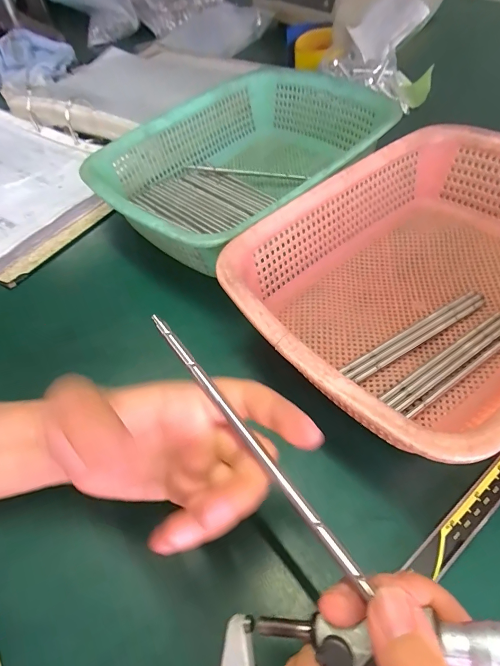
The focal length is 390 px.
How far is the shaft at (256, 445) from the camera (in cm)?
17.8
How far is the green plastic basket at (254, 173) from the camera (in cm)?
43.4
